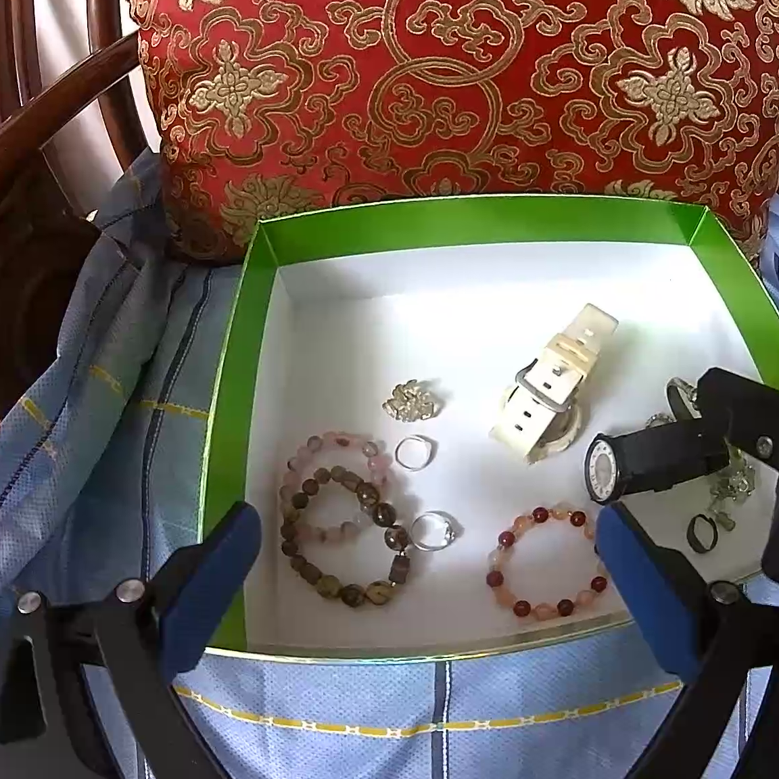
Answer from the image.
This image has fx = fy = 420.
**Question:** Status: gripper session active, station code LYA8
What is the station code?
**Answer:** LYA8

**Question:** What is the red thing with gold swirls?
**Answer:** It is a cushion with an ornate floral pattern.

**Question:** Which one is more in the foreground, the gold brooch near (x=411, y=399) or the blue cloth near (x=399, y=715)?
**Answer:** blue cloth

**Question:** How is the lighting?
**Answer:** Bright, with some glare

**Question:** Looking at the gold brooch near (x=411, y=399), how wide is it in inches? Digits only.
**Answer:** 0.9

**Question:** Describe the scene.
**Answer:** An open box with green sides and a white inside holds beaded bracelets, rings, watches and other small jewelry. It rests on a blue striped cloth in front of a patterned cushion, with dark curved wood at the left. Two gripper fingers with blue pads reach in from the bottom.

